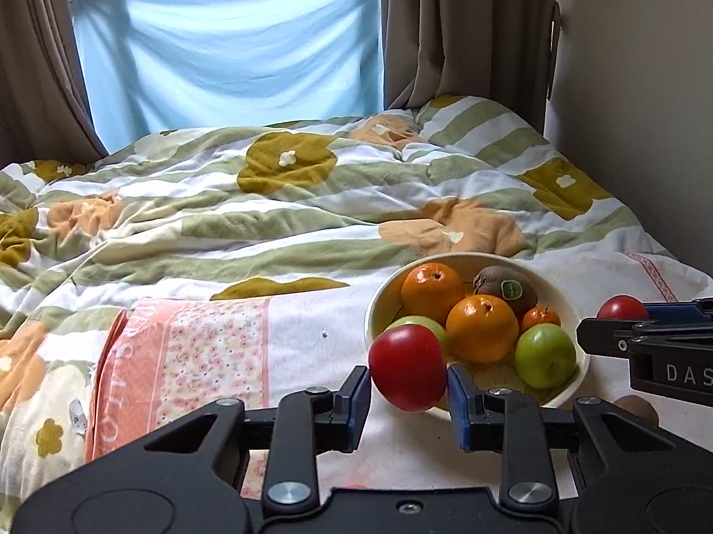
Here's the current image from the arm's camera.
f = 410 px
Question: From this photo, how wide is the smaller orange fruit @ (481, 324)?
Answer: approximately 6.0 centimetres

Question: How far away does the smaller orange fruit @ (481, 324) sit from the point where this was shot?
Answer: approximately 32.3 centimetres

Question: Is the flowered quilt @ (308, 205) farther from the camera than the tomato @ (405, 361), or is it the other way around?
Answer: the flowered quilt

